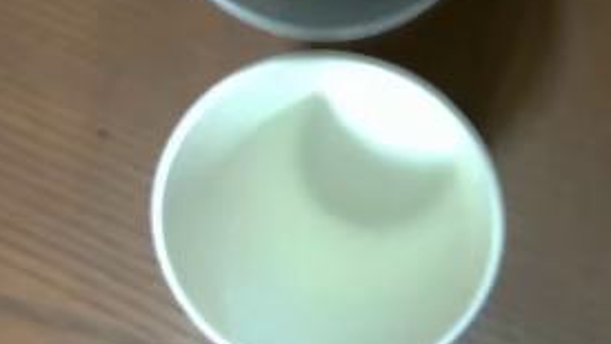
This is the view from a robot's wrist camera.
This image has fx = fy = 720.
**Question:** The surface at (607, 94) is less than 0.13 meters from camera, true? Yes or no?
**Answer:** No.

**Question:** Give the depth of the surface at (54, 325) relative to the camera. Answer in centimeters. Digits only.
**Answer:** 27.6

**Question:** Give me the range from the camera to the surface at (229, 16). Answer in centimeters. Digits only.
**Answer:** 23.6

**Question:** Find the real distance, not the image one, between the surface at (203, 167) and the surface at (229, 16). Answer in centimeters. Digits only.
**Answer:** 7.6

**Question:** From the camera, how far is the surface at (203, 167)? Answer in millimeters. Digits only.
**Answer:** 178

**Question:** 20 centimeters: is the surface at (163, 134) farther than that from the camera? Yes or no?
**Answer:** Yes.

